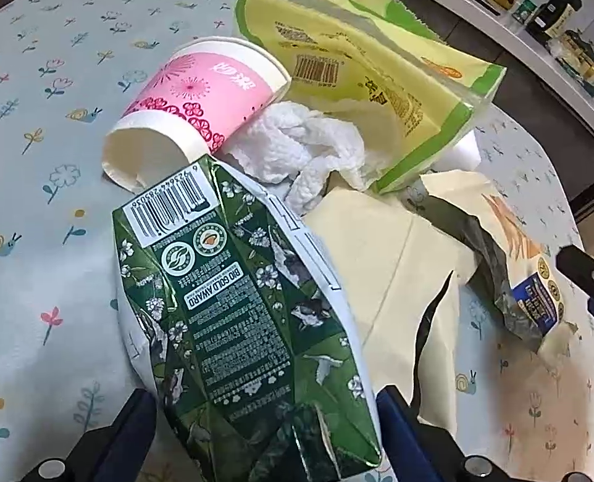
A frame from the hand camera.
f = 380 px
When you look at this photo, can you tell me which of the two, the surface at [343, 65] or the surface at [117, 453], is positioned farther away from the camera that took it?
the surface at [343, 65]

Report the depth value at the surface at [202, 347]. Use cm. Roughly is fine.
10 cm

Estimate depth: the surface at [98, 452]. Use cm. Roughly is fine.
7 cm

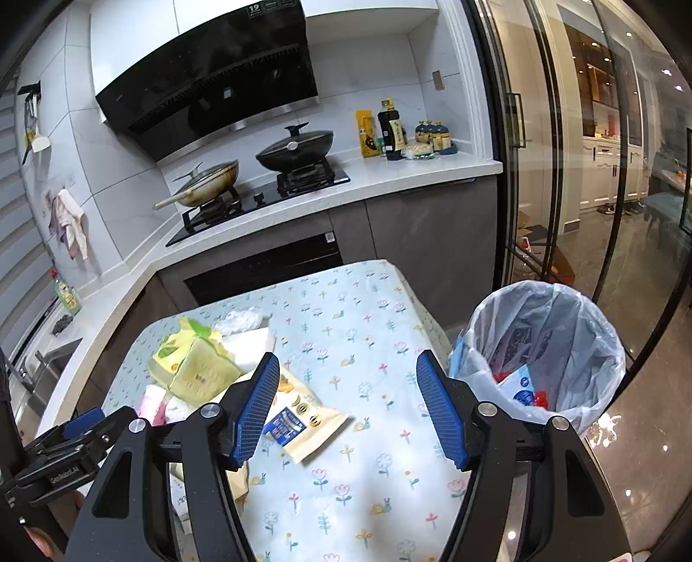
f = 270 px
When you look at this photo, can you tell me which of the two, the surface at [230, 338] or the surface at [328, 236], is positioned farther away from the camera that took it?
the surface at [328, 236]

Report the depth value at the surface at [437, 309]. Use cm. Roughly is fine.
115 cm

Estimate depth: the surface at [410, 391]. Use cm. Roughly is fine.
29 cm

